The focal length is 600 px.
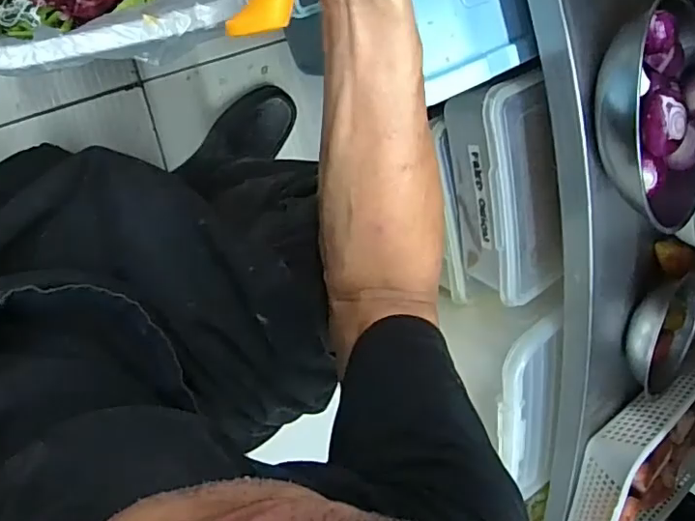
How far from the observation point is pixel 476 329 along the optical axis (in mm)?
784

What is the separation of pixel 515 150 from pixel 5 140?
0.676 metres

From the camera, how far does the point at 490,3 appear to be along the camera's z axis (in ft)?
1.886

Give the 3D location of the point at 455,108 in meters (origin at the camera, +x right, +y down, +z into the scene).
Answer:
(0.133, -0.166, 0.676)

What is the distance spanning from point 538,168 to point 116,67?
23.35 inches

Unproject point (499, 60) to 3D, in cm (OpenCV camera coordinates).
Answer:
(16.9, -19.1, 58.4)

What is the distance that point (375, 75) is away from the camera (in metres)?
0.334

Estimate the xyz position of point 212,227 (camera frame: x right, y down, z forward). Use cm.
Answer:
(-11.3, -2.7, 48.8)

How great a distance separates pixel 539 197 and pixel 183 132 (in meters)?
0.523

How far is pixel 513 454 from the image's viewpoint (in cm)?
74.0

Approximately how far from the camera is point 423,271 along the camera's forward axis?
0.394 m

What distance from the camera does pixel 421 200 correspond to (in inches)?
14.79

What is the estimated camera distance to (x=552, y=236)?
2.340 feet

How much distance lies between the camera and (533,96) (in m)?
0.634

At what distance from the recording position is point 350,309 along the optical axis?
406 mm
